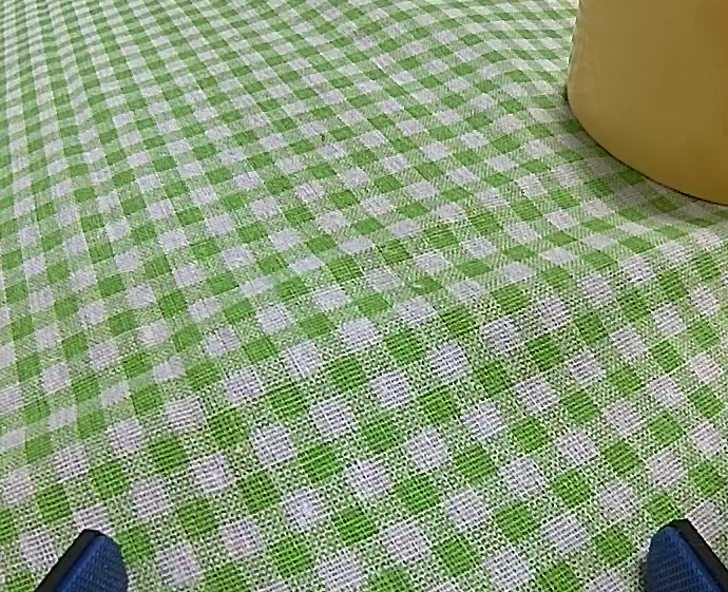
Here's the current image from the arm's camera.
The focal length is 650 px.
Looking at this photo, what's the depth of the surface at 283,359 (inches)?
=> 5.6 inches
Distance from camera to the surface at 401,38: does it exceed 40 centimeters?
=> nope
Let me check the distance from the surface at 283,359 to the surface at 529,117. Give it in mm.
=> 115 millimeters
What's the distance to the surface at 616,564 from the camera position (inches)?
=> 4.2 inches
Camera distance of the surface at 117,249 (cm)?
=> 16.7 centimeters
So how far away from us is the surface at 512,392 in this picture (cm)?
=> 13.3 centimeters
